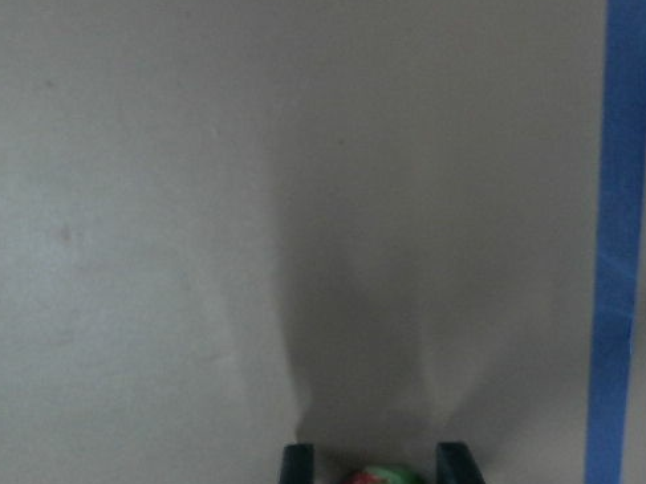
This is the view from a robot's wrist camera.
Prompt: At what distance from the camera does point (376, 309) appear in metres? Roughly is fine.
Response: It's roughly 0.14 metres from the lens.

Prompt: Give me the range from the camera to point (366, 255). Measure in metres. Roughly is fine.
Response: The depth is 0.14 metres.

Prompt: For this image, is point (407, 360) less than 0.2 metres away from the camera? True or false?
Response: true

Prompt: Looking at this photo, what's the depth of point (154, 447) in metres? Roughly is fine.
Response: About 0.15 metres from the camera.

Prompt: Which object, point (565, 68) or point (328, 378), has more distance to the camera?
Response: Point (328, 378).

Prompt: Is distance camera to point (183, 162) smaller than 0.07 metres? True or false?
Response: false

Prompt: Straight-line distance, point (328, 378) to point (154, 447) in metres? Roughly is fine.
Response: 0.05 metres or so.

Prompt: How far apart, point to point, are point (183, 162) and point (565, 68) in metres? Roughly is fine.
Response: About 0.08 metres apart.

